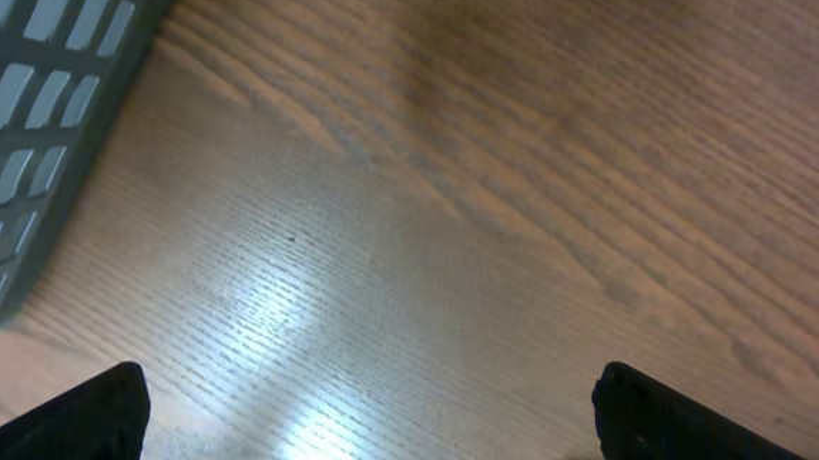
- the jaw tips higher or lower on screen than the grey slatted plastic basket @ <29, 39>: lower
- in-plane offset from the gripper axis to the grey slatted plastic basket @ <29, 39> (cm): 11 left, 6 up
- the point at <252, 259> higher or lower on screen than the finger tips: higher
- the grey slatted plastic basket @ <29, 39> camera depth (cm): 15
